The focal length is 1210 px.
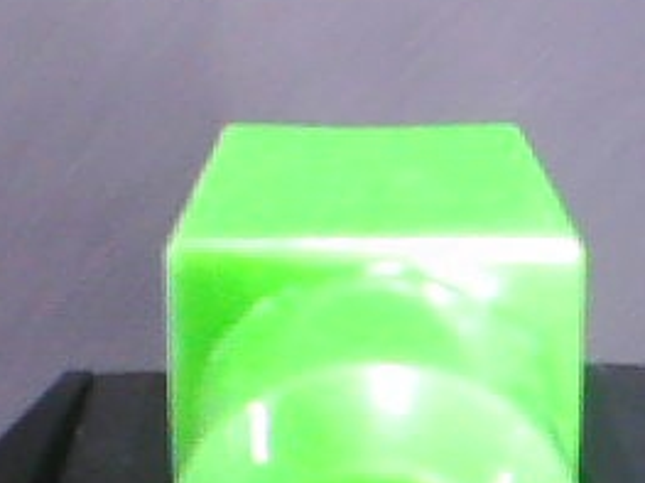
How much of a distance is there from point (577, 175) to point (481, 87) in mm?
30

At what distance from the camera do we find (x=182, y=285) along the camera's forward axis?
0.097 metres

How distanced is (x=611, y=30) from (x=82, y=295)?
0.139 m

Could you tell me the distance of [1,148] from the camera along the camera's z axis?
280 mm

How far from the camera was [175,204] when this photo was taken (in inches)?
10.92

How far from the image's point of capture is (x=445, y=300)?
9.5cm

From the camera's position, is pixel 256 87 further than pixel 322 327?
Yes

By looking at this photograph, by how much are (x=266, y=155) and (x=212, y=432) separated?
3.7 cm

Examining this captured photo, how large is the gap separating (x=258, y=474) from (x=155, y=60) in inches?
8.35

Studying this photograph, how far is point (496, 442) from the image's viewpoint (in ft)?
0.290

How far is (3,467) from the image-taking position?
3.94 inches

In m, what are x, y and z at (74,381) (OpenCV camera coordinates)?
(-0.023, 0.013, 0.116)

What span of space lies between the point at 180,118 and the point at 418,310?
0.196 metres

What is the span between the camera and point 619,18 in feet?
0.945

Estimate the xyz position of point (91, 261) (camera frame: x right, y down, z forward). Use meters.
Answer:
(-0.051, 0.004, 0.274)

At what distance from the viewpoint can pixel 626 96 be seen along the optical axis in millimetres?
284

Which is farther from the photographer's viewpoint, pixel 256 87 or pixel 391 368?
pixel 256 87

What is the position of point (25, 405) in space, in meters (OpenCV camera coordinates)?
(-0.063, 0.034, 0.265)

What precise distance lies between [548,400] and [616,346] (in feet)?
0.594

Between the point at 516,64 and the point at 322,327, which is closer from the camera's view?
the point at 322,327

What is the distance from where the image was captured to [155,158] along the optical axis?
280 millimetres
